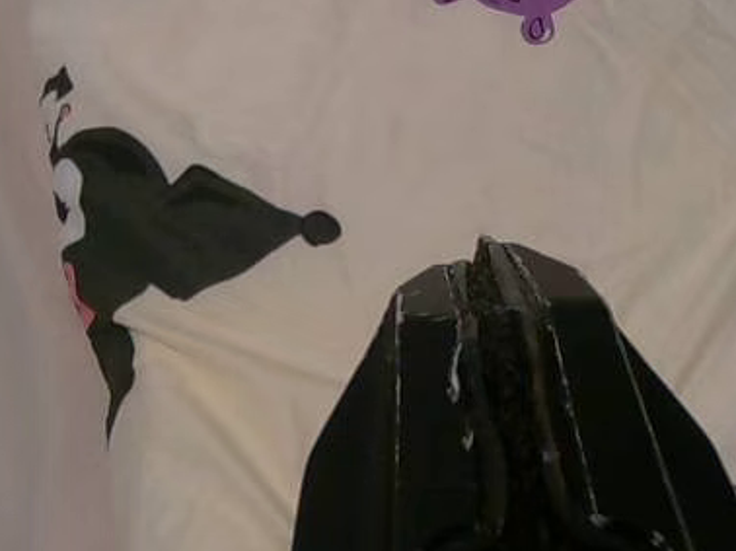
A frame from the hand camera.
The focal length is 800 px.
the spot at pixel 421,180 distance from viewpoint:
13.4 in
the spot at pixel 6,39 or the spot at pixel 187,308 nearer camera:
the spot at pixel 187,308
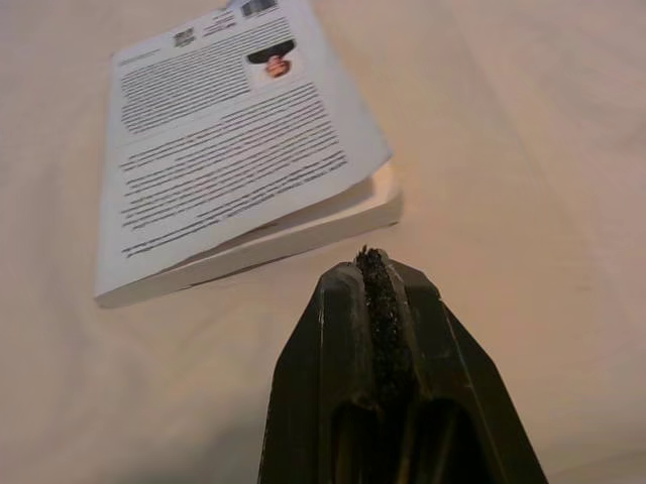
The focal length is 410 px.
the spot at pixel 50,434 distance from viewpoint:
5.4 in
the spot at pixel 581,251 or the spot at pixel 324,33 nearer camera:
the spot at pixel 581,251
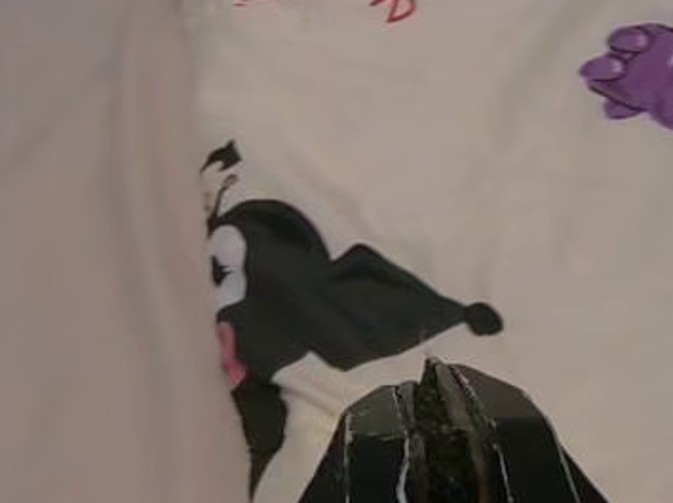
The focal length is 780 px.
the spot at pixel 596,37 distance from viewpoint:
16.9 in
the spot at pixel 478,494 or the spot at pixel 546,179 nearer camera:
the spot at pixel 478,494
